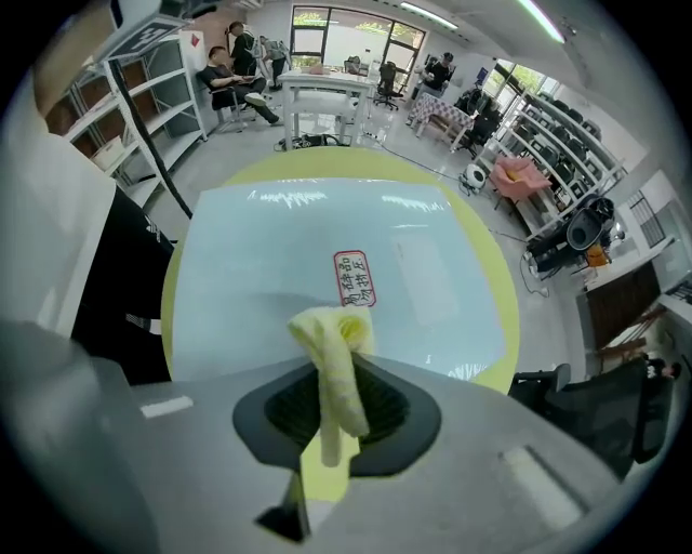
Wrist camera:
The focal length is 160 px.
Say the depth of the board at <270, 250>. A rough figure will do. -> 13 cm
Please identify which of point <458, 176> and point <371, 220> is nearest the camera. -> point <371, 220>
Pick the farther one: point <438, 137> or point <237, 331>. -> point <438, 137>
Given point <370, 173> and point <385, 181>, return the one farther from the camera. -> point <370, 173>
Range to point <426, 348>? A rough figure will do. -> 12 cm
